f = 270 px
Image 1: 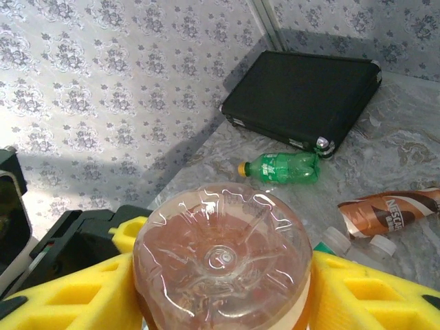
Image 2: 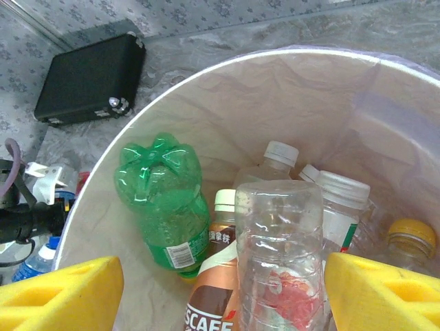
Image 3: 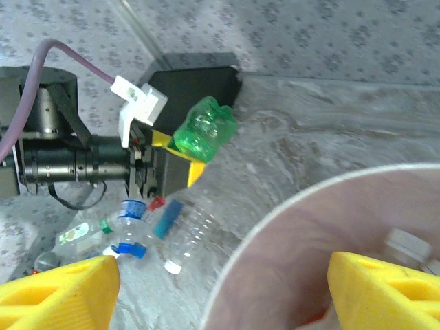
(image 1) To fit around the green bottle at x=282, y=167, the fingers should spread six centimetres.
